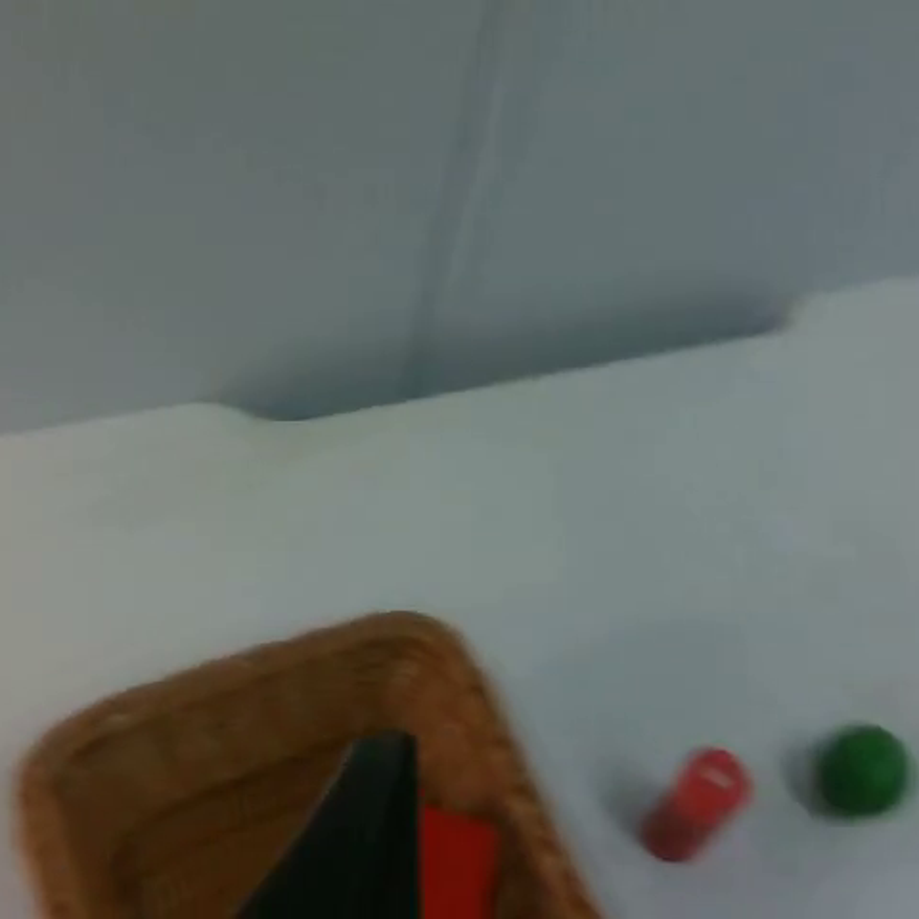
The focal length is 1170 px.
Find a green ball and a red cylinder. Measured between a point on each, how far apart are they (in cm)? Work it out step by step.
Green ball: at (864, 770), depth ≈ 55.2 cm
Red cylinder: at (711, 789), depth ≈ 50.7 cm
Difference in the image plane ≈ 8.1 cm
Depth difference = 55.2 - 50.7 = 4.5 cm
Total distance = √(difference in the image plane² + depth difference²) = √(8.1² + 4.5²) = 9.3 cm
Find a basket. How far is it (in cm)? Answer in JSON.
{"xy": [161, 799], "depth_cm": 51.5}
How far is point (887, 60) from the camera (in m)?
0.683
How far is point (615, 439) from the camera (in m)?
0.721
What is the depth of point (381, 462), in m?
0.682
